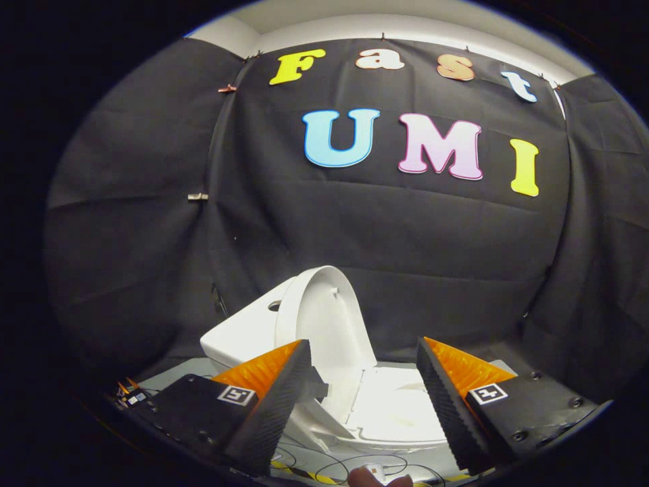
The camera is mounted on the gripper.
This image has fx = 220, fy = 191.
Prompt: Is the black cloth wall seen at 402,237 out past 2000 millimetres from the camera? Return a boolean.
Response: False

Prompt: For my depth test, please say which of the spot at 226,288 and the spot at 508,306 is the farther object.
Response: The spot at 226,288

Prompt: Find the depth of the spot at 247,154.
Response: 965 millimetres

Prompt: Using depth, how far is the spot at 508,306 from the black cloth wall seen at 402,237?
Response: 729 millimetres

Prompt: Could you estimate how far the spot at 245,277 is from the camera?
Response: 1175 millimetres

